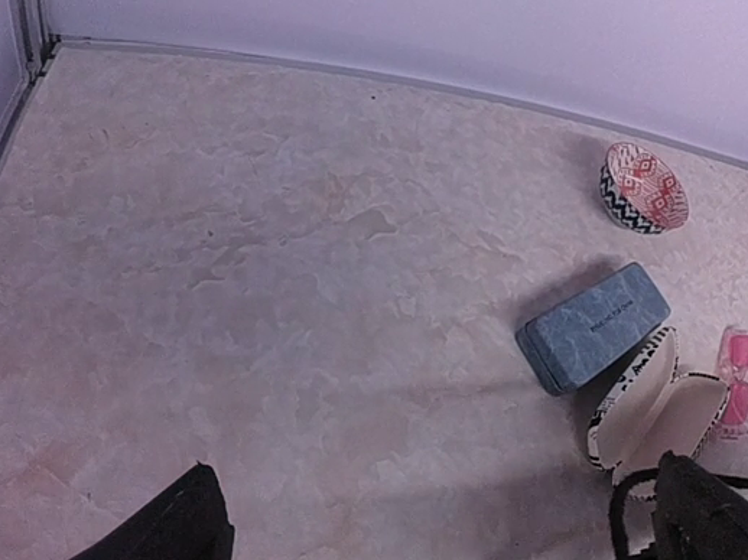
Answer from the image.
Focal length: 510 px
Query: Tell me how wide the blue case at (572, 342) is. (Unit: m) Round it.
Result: In reality, the blue case at (572, 342) is 0.07 meters wide.
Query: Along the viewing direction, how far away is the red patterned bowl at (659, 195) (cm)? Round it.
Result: The camera is separated from the red patterned bowl at (659, 195) by 57 centimeters.
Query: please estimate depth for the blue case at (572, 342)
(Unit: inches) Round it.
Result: The blue case at (572, 342) appears at a camera distance of 16 inches.
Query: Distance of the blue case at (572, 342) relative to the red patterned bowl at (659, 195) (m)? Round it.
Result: From the red patterned bowl at (659, 195) to the blue case at (572, 342) it is 0.27 meters.
